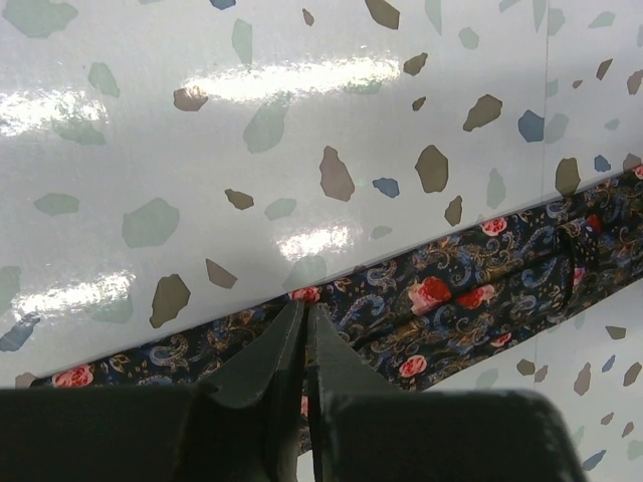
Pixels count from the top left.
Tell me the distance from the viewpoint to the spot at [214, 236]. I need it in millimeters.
136 mm
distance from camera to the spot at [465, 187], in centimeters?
16.2 cm
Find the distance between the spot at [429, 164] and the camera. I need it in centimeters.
15.4 cm
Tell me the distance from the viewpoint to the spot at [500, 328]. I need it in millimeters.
175 mm
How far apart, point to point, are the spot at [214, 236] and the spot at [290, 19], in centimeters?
7.6 cm
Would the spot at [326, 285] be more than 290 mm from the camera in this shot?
no
